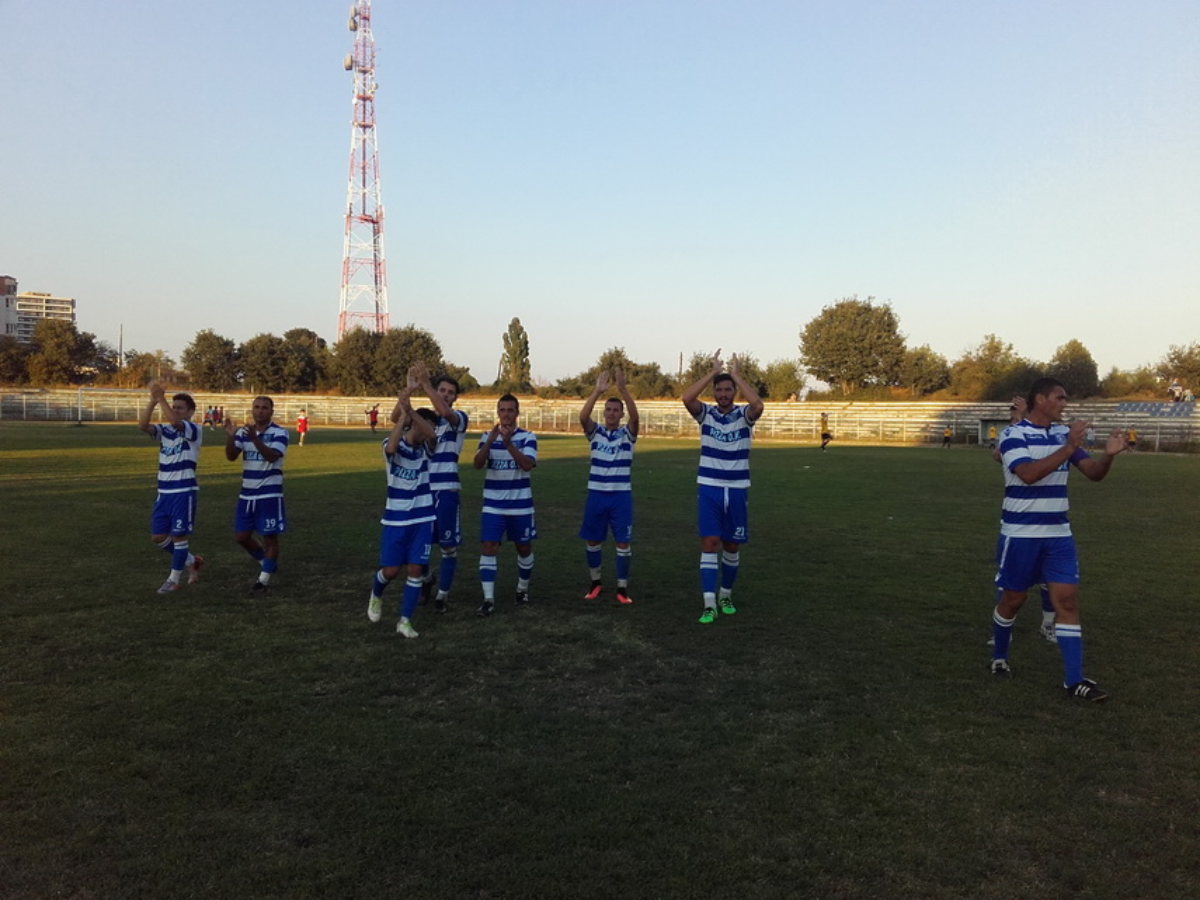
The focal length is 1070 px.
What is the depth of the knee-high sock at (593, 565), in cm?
915.0
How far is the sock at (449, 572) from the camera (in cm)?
865.0
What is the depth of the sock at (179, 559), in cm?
945.0
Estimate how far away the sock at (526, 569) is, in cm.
888.0
